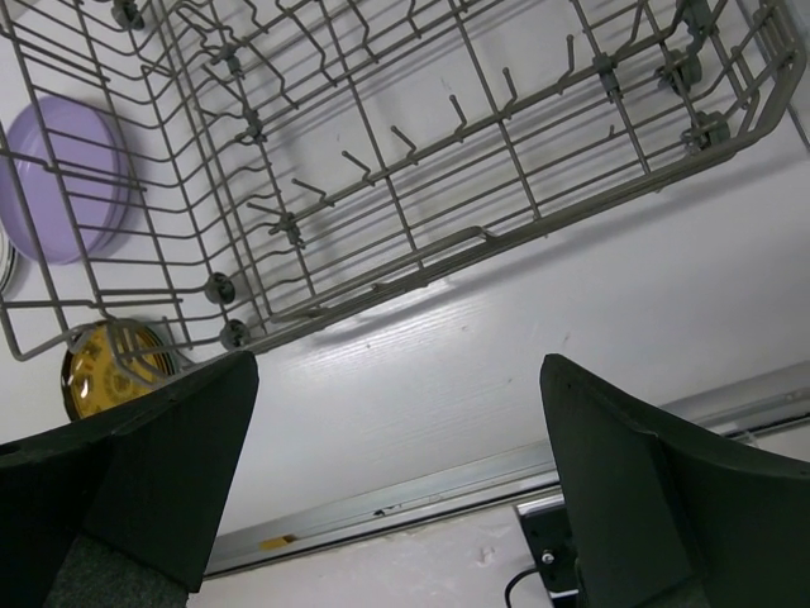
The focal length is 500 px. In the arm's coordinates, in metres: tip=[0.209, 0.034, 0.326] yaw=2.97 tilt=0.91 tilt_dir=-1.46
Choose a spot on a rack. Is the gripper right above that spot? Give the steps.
Rack: at (381, 152)
Spot straight below the gripper: (531, 319)
Gap right in the image ≈ -0.139 m
Gap up in the image ≈ 0.157 m
Image right, in the arm's axes = (cos(yaw), sin(yaw)) = (cos(2.97), sin(2.97)) = (-0.985, 0.171)
Image up, in the arm's axes = (-sin(yaw), cos(yaw)) = (-0.171, -0.985)
Move = gap right × image right + gap up × image up = -0.139 × (-0.985, 0.171) + 0.157 × (-0.171, -0.985) = (0.110, -0.178) m
Goal = tip + move = (0.209, 0.034) + (0.110, -0.178) = (0.319, -0.144) m
Length of the move = √(0.110² + (-0.178)²) = 0.209 m
Lined up (within 0.02 m)? 0.209 ≥ 0.02, so no
